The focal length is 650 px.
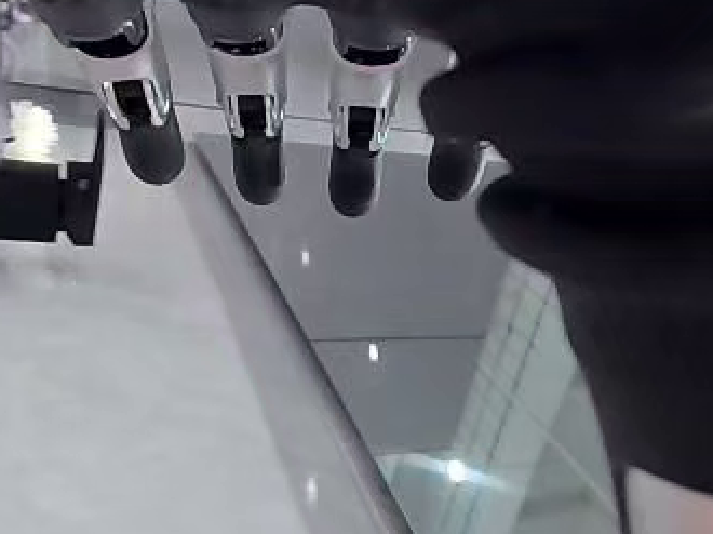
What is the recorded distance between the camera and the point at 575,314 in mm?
62

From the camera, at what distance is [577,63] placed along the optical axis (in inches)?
2.03

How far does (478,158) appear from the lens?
203 millimetres

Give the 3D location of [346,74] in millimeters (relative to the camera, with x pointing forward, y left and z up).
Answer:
(161, 3, 48)

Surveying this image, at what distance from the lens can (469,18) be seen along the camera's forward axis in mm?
57

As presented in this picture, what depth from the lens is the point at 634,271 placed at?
0.181ft

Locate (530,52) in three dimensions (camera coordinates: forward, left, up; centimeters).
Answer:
(5.5, -1.5, 1.8)

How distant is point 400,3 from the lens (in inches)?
2.47

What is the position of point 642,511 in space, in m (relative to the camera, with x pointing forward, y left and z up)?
(0.065, -0.028, -0.024)

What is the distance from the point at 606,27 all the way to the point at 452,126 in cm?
1.8

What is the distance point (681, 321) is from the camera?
5.4 cm

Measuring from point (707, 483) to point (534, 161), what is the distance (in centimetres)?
3.2

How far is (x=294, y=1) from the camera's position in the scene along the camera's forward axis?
0.098 m

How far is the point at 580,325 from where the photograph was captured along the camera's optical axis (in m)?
0.062
